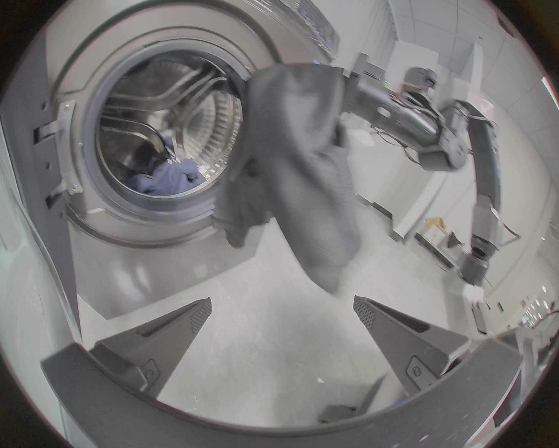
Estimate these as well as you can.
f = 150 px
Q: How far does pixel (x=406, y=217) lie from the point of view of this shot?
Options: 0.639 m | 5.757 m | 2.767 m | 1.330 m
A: 1.330 m
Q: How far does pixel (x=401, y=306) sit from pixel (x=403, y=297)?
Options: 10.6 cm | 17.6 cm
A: 10.6 cm
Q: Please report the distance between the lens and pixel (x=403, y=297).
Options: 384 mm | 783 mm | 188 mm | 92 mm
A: 783 mm
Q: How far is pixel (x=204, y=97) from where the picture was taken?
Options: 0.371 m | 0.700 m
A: 0.371 m
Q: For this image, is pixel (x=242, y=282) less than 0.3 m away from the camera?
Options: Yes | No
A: No
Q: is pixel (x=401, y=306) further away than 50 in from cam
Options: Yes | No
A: No
